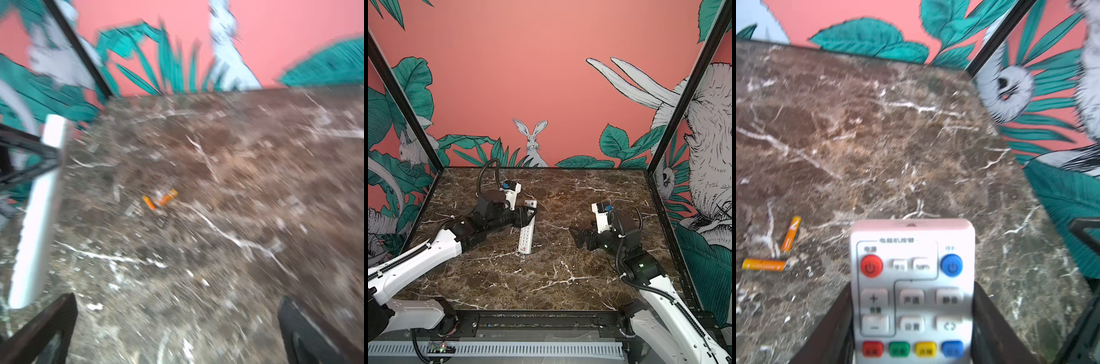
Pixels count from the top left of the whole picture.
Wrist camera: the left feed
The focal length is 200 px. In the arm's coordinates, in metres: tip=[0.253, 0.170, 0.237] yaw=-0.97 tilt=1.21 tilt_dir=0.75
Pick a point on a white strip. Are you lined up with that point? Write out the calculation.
White strip: pixel (38, 221)
Spot straight below the gripper: (240, 349)
Gap right in the picture ~ -0.140 m
Gap up in the picture ~ 0.082 m
Picture right, in the arm's axes = (cos(yaw), sin(yaw)) = (cos(-0.97), sin(-0.97)) = (0.565, -0.825)
Picture up, in the arm's axes = (-sin(yaw), cos(yaw)) = (0.825, 0.565)
Move = gap right * picture right + gap up * picture up = -0.140 * (0.565, -0.825) + 0.082 * (0.825, 0.565) = (-0.011, 0.162) m
Goal = tip + move = (0.253, 0.170) + (-0.011, 0.162) = (0.242, 0.332) m
Length of the move = sqrt((-0.011)**2 + 0.162**2) = 0.162 m
Lined up (within 0.02 m)? 0.162 >= 0.02, so no
